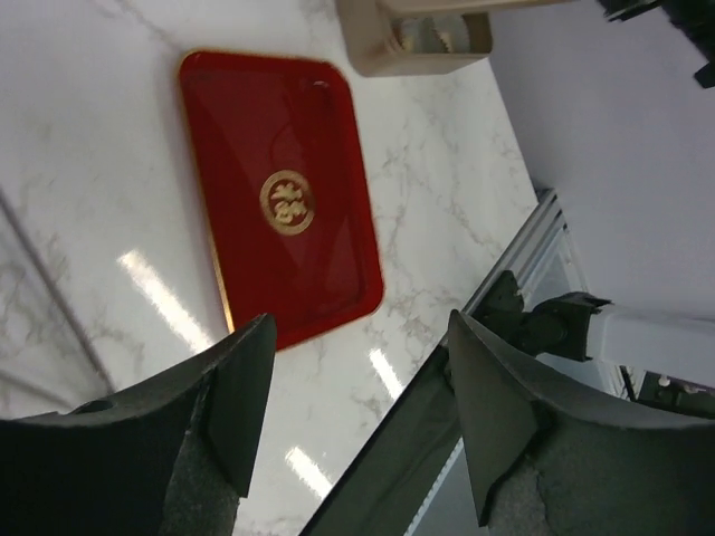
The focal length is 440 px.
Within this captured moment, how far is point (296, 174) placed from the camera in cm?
39.2

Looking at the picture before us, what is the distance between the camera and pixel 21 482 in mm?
44

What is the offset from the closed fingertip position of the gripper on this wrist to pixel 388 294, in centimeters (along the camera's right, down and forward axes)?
(2.8, 0.8, 32.2)

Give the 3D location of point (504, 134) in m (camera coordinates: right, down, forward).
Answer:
(0.205, -0.197, 0.637)

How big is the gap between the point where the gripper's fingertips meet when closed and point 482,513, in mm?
67

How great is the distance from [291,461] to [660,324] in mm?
371

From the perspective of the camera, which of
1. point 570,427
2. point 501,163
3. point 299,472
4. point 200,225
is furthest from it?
point 501,163

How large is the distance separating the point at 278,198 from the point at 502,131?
1.303 ft

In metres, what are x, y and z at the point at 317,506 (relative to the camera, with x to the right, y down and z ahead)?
(-0.043, 0.221, 0.405)

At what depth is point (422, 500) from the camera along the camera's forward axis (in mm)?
499

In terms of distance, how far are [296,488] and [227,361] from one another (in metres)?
0.34

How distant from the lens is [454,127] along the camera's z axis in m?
0.55

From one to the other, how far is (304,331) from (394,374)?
137mm

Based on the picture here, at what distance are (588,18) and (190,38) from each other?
50.4cm

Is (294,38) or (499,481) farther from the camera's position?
(294,38)

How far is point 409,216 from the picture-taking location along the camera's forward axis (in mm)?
495

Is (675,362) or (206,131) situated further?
(675,362)

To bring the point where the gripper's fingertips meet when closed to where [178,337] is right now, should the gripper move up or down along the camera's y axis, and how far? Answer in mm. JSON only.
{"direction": "down", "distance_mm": 32}

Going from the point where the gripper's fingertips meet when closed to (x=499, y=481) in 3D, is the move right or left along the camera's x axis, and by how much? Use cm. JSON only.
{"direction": "right", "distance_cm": 3.1}

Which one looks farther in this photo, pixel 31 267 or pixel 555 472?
pixel 31 267

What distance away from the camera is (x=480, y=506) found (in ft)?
0.35

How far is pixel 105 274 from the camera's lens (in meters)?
0.29

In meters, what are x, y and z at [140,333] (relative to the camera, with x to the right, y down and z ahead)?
(-0.157, 0.045, 0.305)

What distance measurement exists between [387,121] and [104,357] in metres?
0.35

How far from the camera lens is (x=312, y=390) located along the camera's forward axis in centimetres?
40.3

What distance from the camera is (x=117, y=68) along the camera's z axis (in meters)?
0.30

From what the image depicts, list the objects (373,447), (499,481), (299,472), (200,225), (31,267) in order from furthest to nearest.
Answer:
(373,447) → (299,472) → (200,225) → (31,267) → (499,481)
